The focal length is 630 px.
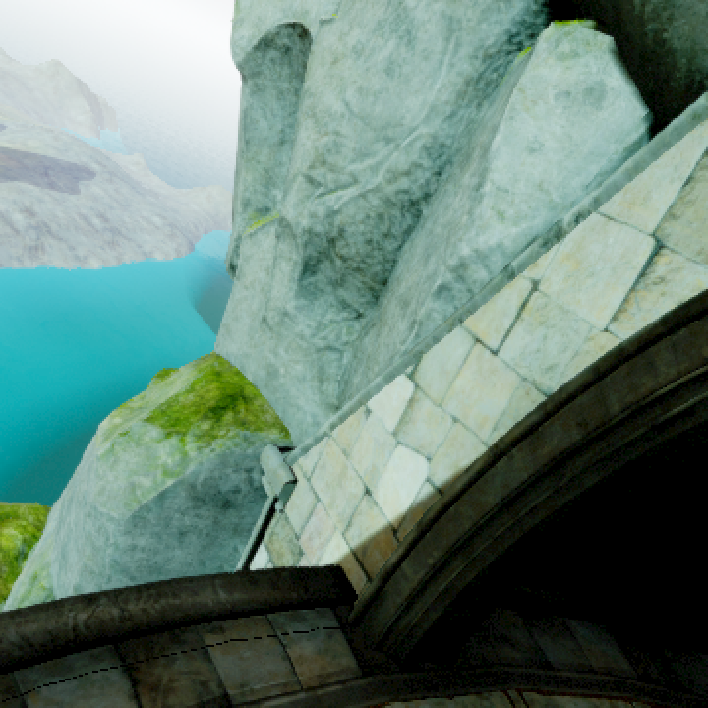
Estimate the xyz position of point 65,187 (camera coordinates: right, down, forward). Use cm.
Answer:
(-2317, -1320, 5090)

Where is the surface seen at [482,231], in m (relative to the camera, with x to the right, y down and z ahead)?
(0.68, -0.64, 3.37)

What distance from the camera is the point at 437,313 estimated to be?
12.0ft

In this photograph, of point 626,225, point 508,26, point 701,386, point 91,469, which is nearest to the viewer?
point 701,386

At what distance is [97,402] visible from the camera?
37.0 m

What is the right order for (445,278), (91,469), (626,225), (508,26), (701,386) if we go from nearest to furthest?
(701,386) → (626,225) → (445,278) → (508,26) → (91,469)

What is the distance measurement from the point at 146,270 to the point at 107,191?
9764 millimetres

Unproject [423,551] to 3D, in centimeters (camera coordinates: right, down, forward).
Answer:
(39, 112, 348)

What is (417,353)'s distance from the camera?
3.83 metres

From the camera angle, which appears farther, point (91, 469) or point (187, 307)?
point (187, 307)

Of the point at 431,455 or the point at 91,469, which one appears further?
the point at 91,469

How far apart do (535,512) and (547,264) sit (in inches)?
48.2

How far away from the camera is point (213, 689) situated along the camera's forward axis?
3.03 m

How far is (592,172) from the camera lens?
125 inches

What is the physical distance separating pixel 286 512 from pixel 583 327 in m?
2.80

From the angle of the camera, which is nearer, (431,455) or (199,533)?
(431,455)

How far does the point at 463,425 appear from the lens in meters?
3.46

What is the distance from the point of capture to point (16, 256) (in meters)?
41.4

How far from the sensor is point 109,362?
39.0 m

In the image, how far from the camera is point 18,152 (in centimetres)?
5227

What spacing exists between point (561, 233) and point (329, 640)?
260 cm

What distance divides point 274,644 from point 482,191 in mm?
2725

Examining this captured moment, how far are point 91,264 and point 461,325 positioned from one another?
155 ft
